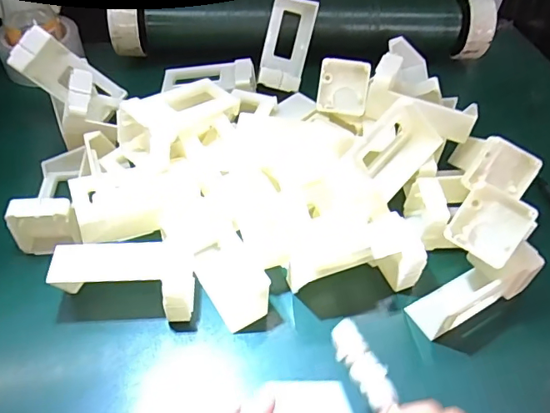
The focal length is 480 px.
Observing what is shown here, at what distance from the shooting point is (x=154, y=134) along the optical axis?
40.9 centimetres

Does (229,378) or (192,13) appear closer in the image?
(229,378)

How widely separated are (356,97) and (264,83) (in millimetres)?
121

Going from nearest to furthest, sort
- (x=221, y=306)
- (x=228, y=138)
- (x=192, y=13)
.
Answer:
(x=221, y=306)
(x=228, y=138)
(x=192, y=13)

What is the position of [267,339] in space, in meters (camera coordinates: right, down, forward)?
(-0.006, 0.111, 0.399)

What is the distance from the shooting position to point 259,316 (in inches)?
15.95

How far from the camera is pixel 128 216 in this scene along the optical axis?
0.416 m

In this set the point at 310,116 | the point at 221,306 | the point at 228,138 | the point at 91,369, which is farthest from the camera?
the point at 310,116

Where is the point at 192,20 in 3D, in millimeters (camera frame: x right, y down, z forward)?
(-102, -229, 589)

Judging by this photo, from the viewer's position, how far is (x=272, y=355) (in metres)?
0.393

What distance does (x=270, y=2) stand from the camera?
574 mm

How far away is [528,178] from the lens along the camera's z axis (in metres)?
0.433

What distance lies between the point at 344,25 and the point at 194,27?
186 millimetres

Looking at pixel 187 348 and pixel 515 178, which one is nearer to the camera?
pixel 187 348

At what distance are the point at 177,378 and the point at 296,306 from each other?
0.113 meters

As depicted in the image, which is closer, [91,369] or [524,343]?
[91,369]

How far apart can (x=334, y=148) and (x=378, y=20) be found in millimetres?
236

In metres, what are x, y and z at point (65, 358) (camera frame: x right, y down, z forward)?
(-0.165, 0.119, 0.377)

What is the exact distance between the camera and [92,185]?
0.429 metres

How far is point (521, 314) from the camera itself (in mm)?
425

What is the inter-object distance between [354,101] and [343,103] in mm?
11

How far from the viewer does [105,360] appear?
0.377m

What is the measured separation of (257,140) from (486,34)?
1.145ft
